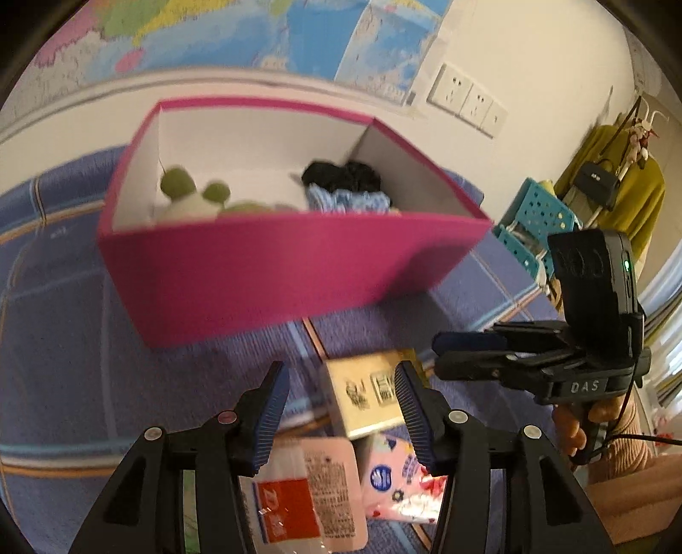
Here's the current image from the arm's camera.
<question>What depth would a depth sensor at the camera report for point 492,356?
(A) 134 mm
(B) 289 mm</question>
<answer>A</answer>
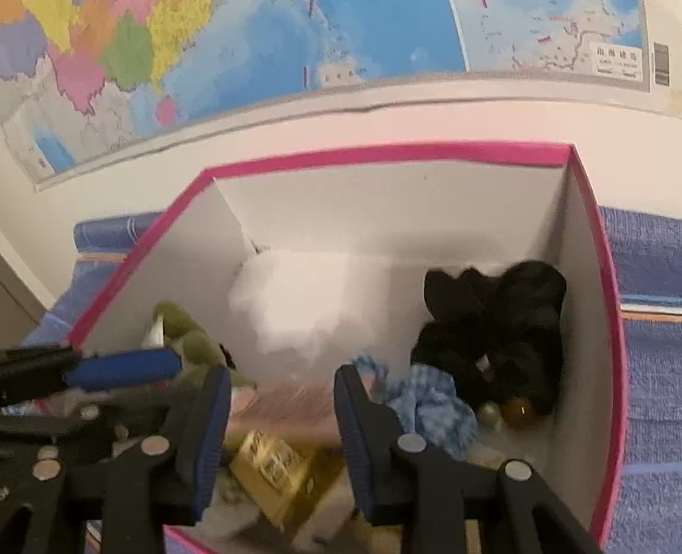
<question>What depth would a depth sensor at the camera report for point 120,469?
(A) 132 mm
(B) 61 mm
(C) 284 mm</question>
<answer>B</answer>
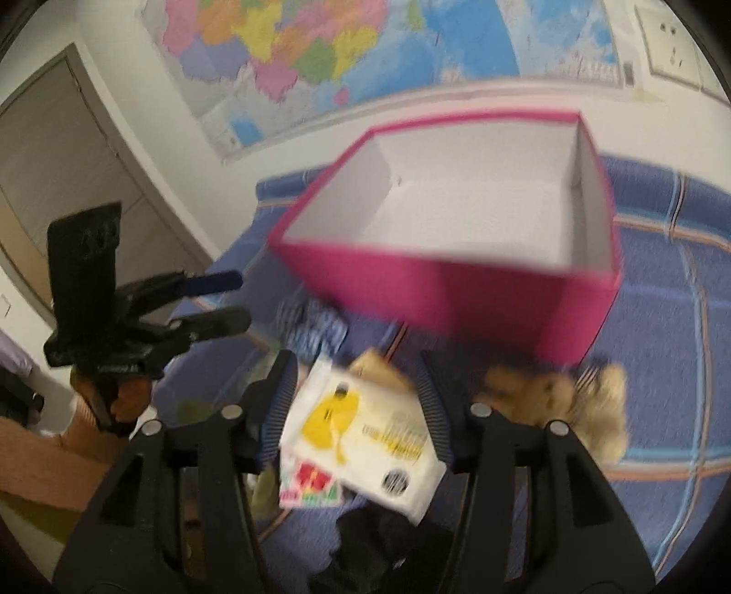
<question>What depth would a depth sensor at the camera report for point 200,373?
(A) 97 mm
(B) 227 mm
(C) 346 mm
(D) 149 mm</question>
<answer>C</answer>
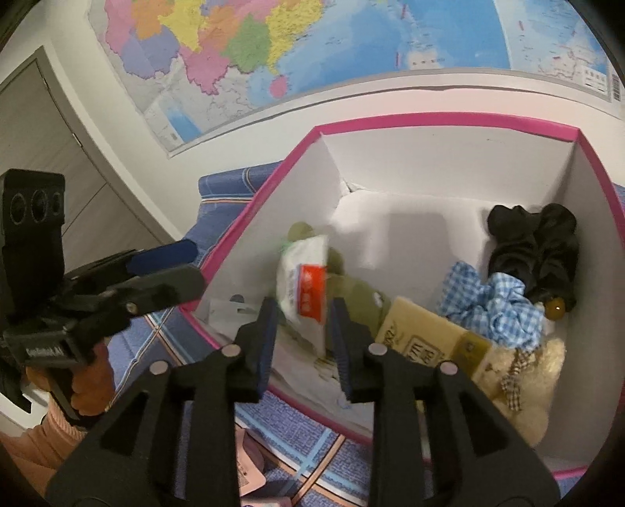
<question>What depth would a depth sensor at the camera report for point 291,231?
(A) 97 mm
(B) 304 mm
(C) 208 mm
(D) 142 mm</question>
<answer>C</answer>
